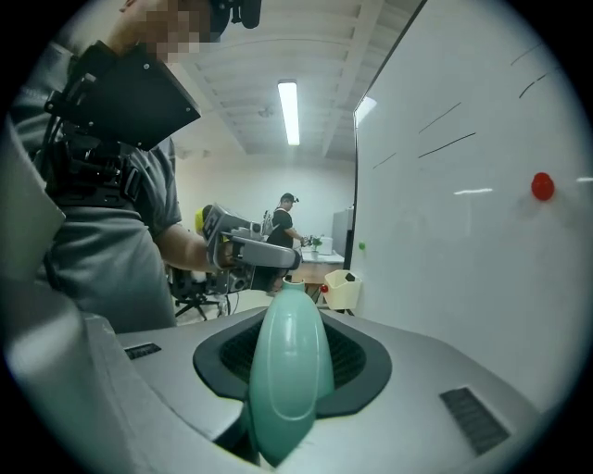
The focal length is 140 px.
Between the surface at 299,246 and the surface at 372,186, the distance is 113 inches.
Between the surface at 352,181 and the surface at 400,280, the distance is 137 inches.
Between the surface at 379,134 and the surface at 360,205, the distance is 11 inches.
